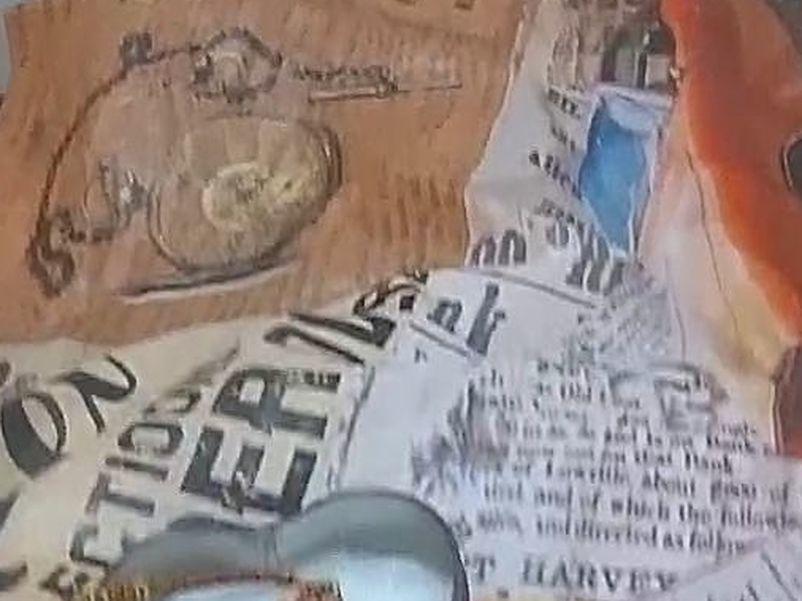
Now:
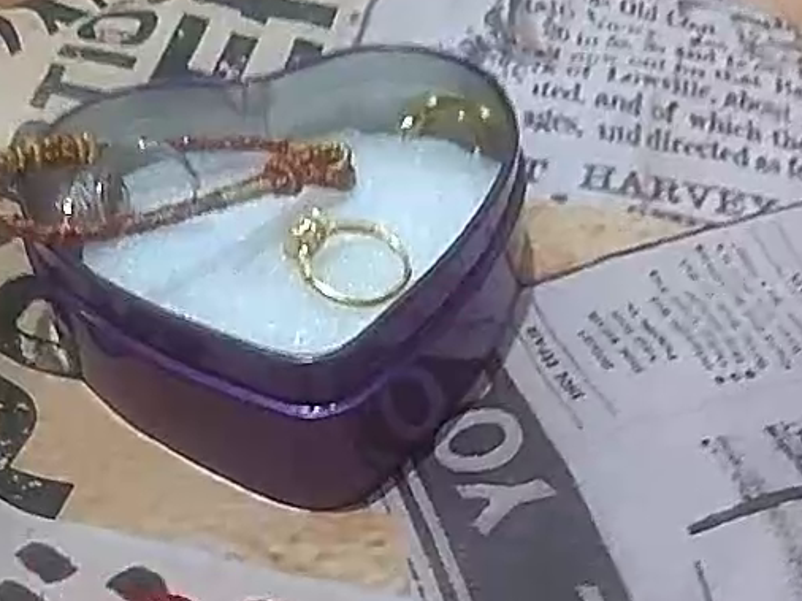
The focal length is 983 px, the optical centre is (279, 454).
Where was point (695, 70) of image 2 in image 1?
[618, 455]
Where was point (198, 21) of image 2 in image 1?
[216, 433]
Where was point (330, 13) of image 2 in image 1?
[322, 423]
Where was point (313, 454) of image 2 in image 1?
out of view
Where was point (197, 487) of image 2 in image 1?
out of view
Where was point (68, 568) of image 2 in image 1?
out of view
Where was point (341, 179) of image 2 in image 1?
out of view
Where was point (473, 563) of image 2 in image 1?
out of view
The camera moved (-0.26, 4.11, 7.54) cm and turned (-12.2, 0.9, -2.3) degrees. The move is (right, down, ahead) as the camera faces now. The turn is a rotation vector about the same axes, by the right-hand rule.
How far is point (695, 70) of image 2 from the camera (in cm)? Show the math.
Same point in image 1: (618, 455)
Lens distortion: too large to triangulate
Estimated depth ≈ 23.2 cm
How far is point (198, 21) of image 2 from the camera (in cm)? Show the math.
Same point in image 1: (216, 433)
Lens distortion: too large to triangulate
Estimated depth ≈ 25.6 cm
